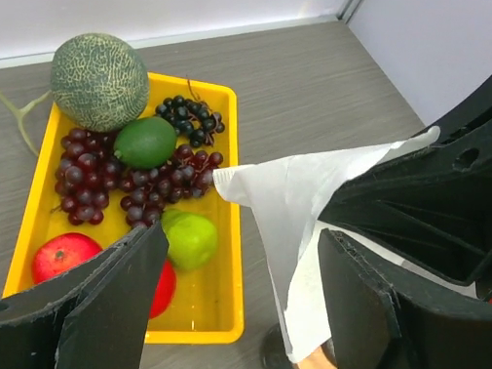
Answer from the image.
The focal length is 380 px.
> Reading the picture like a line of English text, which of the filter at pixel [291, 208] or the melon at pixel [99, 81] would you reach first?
the melon
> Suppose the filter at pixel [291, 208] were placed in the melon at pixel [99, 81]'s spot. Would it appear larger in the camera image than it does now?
no
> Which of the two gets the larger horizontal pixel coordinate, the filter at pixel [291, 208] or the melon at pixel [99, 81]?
the filter
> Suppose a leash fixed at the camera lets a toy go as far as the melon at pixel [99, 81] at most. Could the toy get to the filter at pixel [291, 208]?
yes
